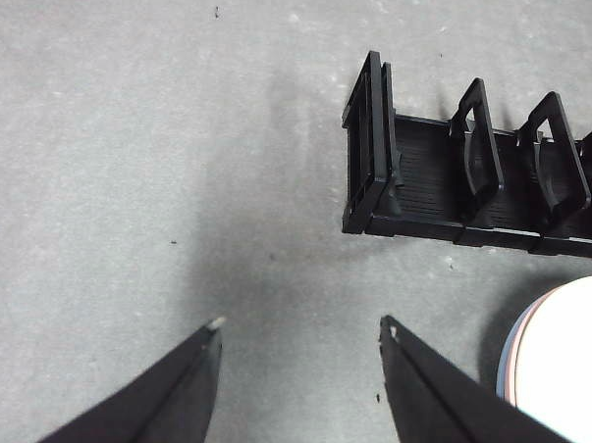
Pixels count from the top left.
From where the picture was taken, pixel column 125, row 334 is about 29.4 cm away.
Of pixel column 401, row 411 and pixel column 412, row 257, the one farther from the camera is pixel column 412, row 257.
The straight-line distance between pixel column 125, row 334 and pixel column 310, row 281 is 13.2 cm.
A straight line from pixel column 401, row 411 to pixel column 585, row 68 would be 55.3 cm long.
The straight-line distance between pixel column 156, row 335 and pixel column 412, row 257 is 20.1 cm.
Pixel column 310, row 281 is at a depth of 33.3 cm.
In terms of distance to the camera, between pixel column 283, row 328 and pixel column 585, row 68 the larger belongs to pixel column 585, row 68.
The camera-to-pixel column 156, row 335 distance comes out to 29.7 cm.
